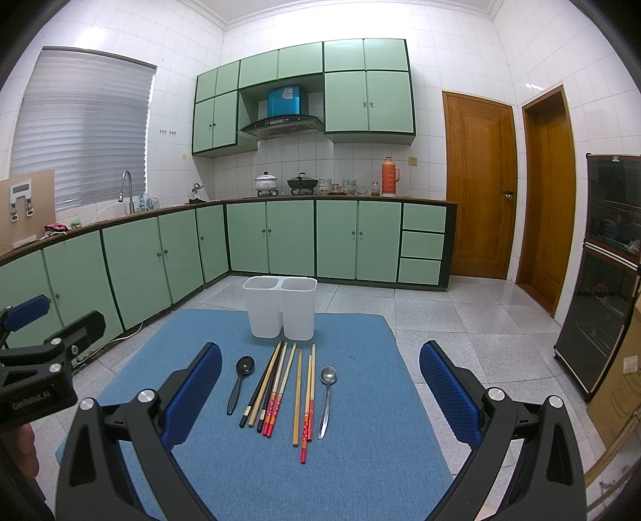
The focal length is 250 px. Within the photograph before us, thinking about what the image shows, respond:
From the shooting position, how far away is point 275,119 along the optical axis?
1.94 metres

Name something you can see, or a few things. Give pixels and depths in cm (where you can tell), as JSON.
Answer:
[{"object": "blue mat", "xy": [361, 461], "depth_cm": 24.1}, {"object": "dark glass-front cabinet", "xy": [601, 273]}, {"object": "grey tiled floor", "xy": [461, 321], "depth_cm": 151.0}, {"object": "metal spoon", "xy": [327, 399], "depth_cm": 35.2}, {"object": "chopsticks", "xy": [281, 391], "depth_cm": 36.5}, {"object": "black spoon", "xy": [239, 383], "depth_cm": 37.4}]

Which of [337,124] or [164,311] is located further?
[337,124]

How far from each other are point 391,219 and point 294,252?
35.76 inches

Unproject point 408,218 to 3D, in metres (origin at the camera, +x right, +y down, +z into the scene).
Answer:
(0.716, -0.445, 1.877)

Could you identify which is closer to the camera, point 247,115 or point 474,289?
point 474,289

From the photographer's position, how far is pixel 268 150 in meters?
2.51

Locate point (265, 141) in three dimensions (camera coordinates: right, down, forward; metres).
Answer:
(-0.630, -1.501, 2.481)

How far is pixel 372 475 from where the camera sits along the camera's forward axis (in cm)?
21.9

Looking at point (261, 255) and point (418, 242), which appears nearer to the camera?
point (418, 242)

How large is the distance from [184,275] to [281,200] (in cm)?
106.0

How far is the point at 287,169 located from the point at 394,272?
1587mm

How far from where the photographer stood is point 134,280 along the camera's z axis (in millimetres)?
1290

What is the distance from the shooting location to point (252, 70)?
5.929ft

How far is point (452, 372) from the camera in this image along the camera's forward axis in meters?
0.08

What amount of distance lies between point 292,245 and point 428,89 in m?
2.22

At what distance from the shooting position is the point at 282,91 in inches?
77.60

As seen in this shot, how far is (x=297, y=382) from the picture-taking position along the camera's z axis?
1.280 feet
